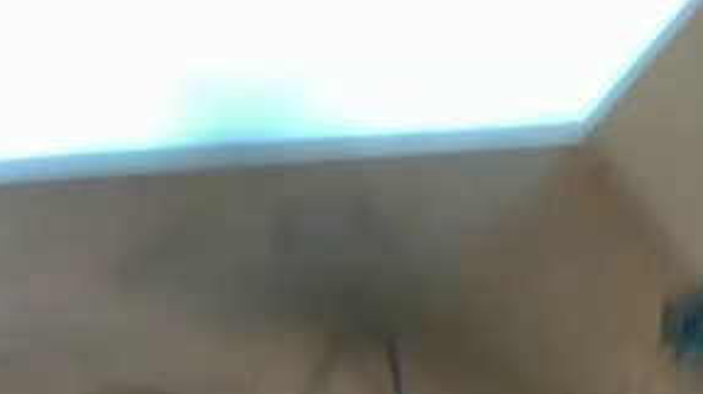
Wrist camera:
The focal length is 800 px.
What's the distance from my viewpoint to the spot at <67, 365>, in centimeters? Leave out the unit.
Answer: 47.1
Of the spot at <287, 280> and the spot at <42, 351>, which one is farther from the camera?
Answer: spot at <287, 280>
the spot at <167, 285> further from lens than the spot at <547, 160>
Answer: No.
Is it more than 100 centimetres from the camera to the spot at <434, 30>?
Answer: No.
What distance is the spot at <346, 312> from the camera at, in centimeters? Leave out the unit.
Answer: 60.6
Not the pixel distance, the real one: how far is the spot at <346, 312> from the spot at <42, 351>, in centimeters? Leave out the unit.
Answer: 21.7
